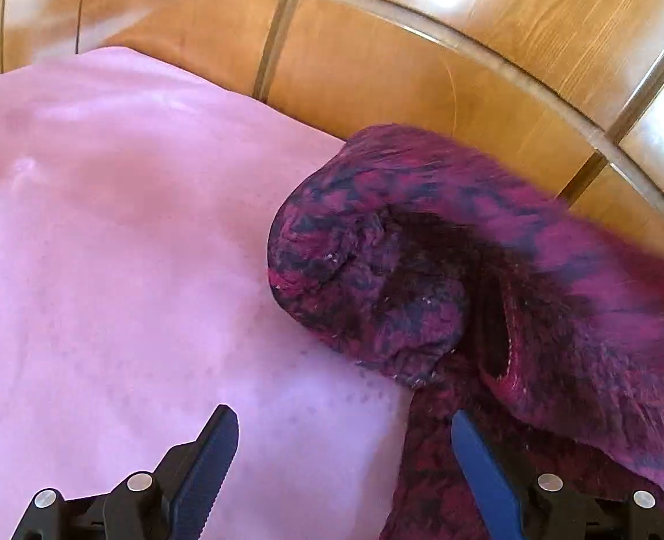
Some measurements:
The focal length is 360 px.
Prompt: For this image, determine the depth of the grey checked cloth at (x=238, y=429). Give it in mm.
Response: not found

